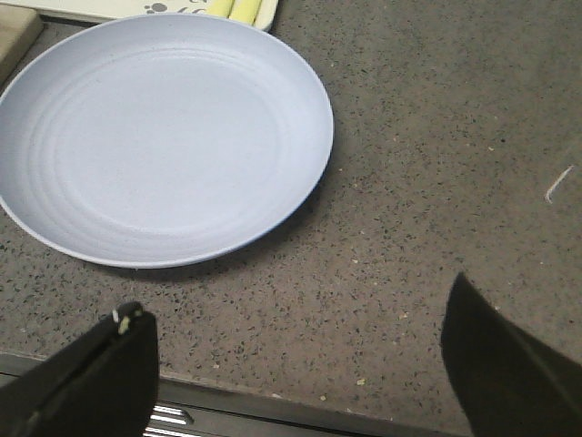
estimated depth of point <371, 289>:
27.8 cm
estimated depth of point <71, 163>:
31.4 cm
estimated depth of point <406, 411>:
24.1 cm
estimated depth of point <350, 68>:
39.0 cm
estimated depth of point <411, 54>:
40.4 cm
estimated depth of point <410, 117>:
36.2 cm
